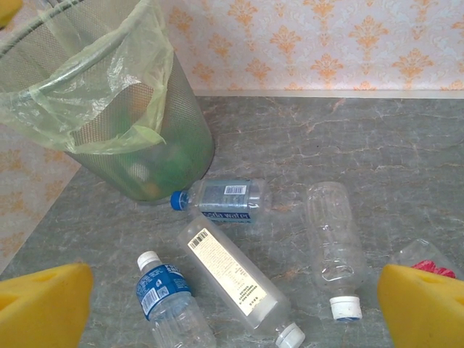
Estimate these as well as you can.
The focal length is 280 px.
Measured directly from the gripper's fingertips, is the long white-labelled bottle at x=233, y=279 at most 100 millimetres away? No
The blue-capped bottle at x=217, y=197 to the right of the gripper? No
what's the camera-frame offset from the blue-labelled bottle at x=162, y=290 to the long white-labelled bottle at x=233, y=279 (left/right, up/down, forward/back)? Right: 89 millimetres, up: 20 millimetres and back: 16 millimetres
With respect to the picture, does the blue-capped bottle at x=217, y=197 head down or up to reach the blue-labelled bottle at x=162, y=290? Down
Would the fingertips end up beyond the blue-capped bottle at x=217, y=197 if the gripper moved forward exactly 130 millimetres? No
